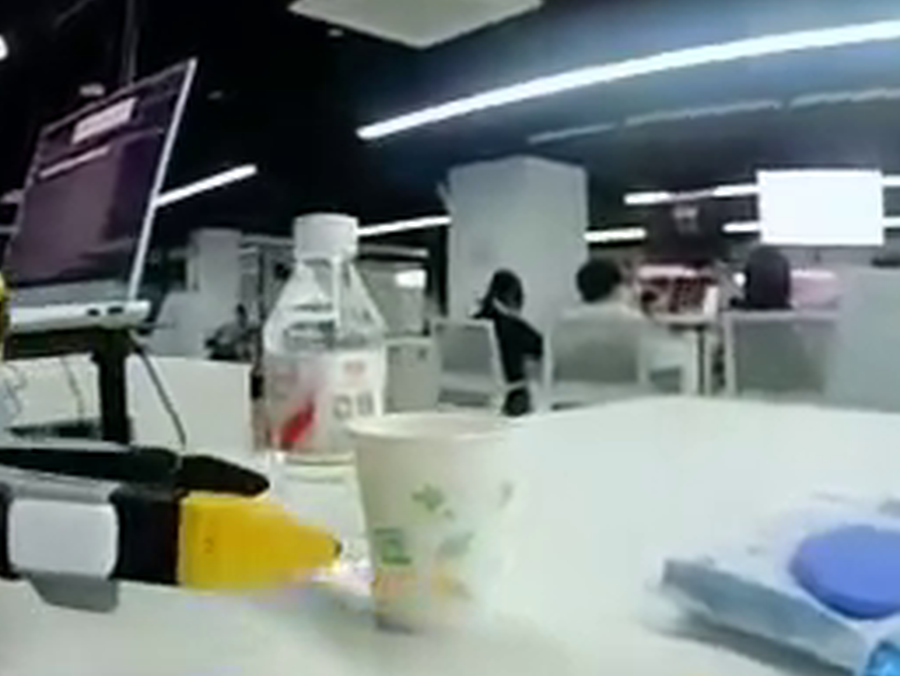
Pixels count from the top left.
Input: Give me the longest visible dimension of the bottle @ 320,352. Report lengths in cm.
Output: 11.3 cm.
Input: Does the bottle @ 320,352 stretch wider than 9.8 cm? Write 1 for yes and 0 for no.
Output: 0
